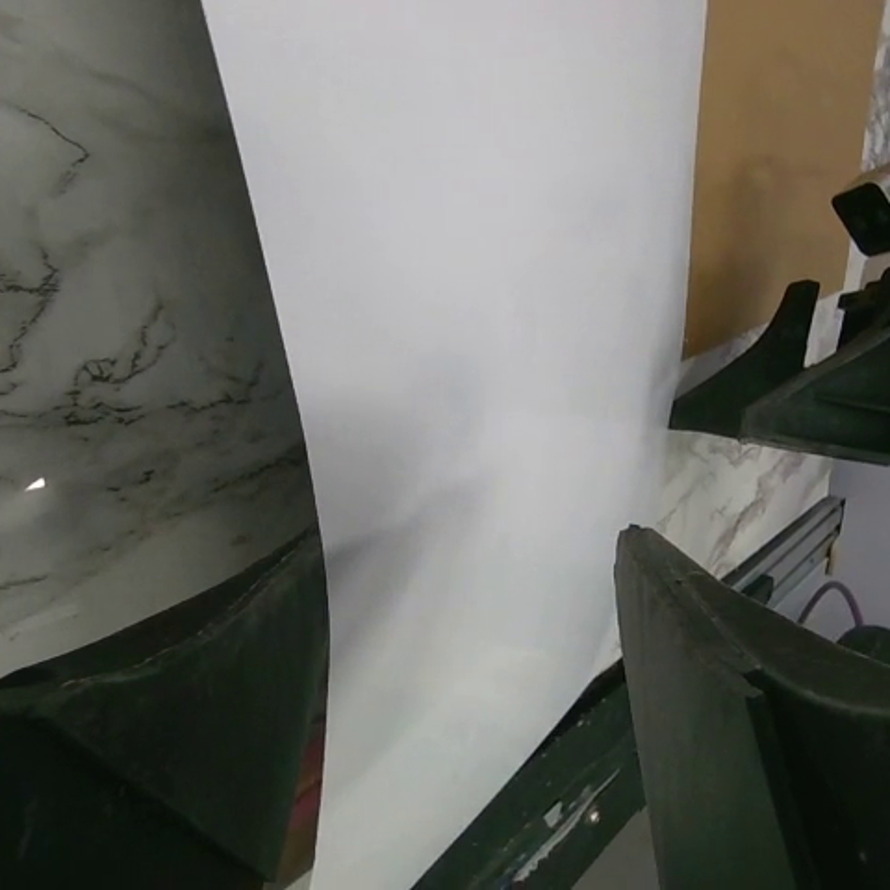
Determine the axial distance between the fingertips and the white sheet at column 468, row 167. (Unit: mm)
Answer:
128 mm.
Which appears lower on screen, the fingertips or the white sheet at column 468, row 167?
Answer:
The fingertips.
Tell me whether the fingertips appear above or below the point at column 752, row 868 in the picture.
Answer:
Above.
